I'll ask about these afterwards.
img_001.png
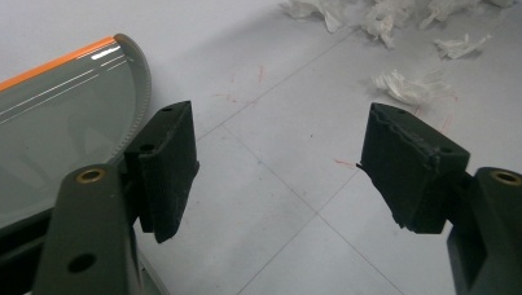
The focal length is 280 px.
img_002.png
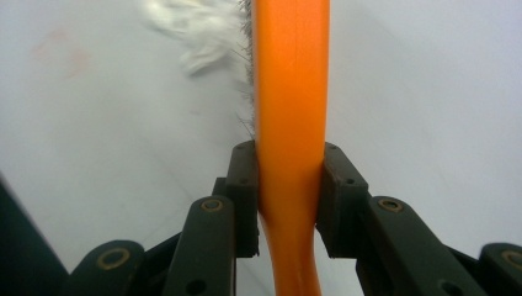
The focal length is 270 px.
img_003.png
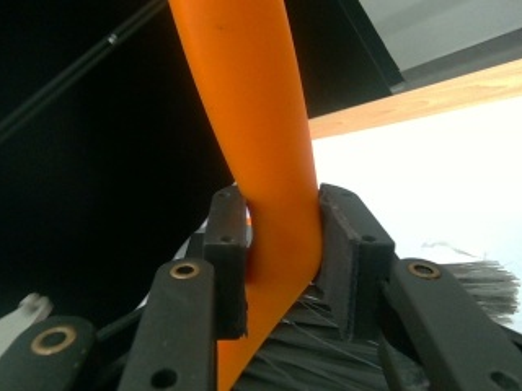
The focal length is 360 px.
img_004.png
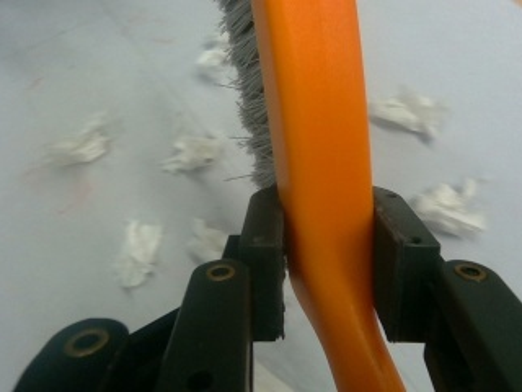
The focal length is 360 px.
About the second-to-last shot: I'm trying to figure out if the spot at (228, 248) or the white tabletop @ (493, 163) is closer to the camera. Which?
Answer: the spot at (228, 248)
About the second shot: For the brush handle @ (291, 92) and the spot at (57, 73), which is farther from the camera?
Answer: the spot at (57, 73)
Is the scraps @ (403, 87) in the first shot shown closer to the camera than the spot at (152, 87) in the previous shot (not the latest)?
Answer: yes
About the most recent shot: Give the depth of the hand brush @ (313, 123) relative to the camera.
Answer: 3.2 inches
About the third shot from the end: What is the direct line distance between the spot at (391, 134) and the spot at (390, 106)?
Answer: 0.9 inches
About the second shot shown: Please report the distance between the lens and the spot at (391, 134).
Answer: 7.9 inches
